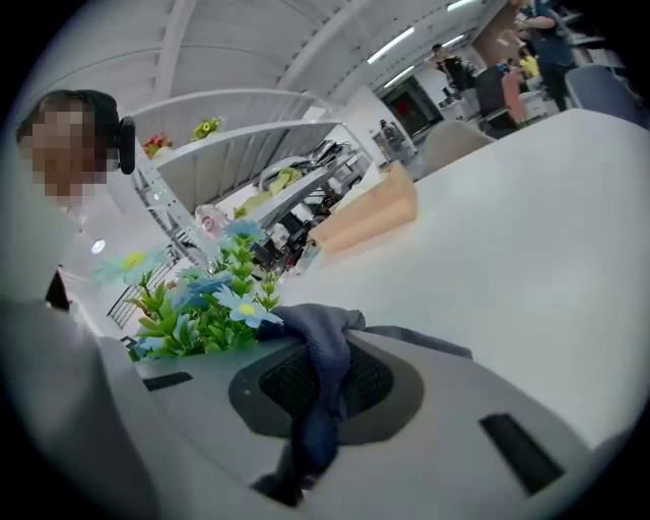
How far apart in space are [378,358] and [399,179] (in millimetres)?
252

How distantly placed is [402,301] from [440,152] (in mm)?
1002

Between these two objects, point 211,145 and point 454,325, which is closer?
point 454,325

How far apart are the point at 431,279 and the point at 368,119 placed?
576.8 cm

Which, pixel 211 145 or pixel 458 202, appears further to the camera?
pixel 211 145

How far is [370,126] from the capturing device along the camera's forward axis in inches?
155.63

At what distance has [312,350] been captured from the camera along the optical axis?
8.2 cm

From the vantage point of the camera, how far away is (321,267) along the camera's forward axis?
38.2 cm

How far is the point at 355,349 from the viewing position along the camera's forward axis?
0.261 ft

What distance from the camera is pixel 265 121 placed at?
1183 millimetres

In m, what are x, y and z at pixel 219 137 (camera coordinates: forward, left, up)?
(0.511, 0.508, 0.541)

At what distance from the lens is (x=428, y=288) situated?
131 millimetres

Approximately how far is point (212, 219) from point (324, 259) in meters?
0.442

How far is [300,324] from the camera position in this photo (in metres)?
0.089

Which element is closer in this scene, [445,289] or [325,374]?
[325,374]

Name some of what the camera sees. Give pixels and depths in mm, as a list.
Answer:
- dark blue-grey cloth (320, 376): 82 mm

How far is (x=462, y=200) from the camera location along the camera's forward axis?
6.77 inches

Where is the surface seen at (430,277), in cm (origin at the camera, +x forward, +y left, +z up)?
(13.8, -10.1, -2.3)
